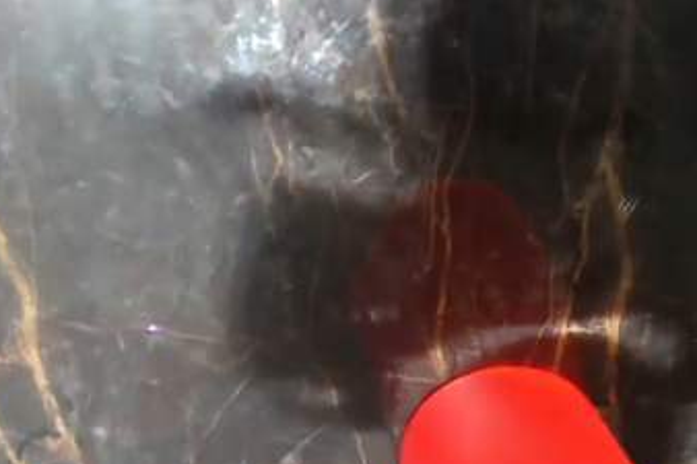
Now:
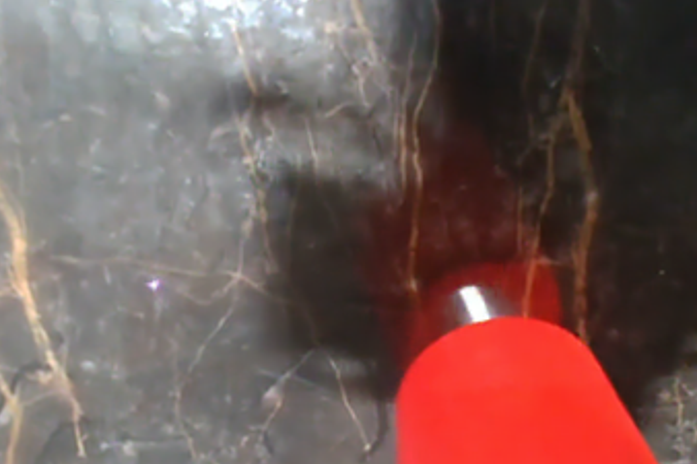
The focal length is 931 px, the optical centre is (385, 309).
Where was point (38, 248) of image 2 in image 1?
[49, 315]
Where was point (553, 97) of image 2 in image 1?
[590, 166]
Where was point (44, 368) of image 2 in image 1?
[52, 434]
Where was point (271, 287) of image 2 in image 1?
[291, 354]
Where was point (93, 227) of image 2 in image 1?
[107, 294]
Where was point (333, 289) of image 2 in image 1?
[355, 356]
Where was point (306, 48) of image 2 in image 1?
[335, 115]
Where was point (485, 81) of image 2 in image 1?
[520, 149]
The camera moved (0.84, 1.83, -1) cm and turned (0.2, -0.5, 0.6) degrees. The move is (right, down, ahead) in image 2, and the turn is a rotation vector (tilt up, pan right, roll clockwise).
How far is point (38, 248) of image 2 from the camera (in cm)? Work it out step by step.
Same point in image 1: (49, 315)
Lens distortion: small
Corrected for the turn = (49, 315) rotated by (-0.2, 0.5, -0.6) degrees = (58, 322)
Disparity in y = 322 - 248 = 74 px
Pixels from centre = 322 - 309 = 13 px
Depth = (focal length * move down - pixels from centre * move ahead) / disparity = (931 * 1.83 - 13 * (-1)) / 74 = (1703.73 - (-13)) / 74 = 1716.73 / 74 = 23.2 cm
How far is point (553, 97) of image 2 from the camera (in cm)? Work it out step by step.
Same point in image 1: (590, 166)
Lens distortion: small
Corrected for the turn = (590, 166) rotated by (-0.2, 0.5, -0.6) degrees = (597, 167)
Disparity in y = 167 - 97 = 70 px
Pixels from centre = 167 - 309 = -142 px
Depth = (focal length * move down - pixels from centre * move ahead) / disparity = (931 * 1.83 - (-142) * (-1)) / 70 = (1703.73 - 142) / 70 = 1561.73 / 70 = 22.3 cm
